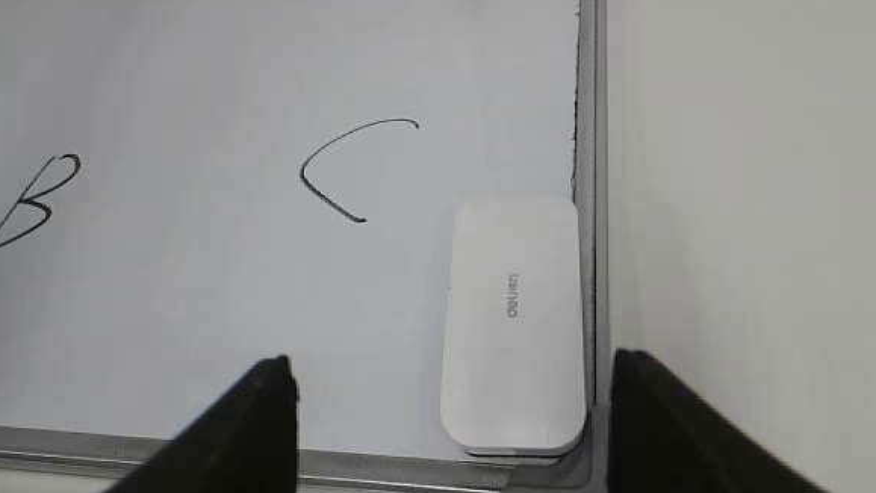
1. Measured only along the gripper's pointing direction, how far away from the fingertips is the eraser (centimetres)?
19.0 cm.
2. How far must the arm move sideways so the gripper is aligned with the eraser (centimetres)?
Right 3.3 cm.
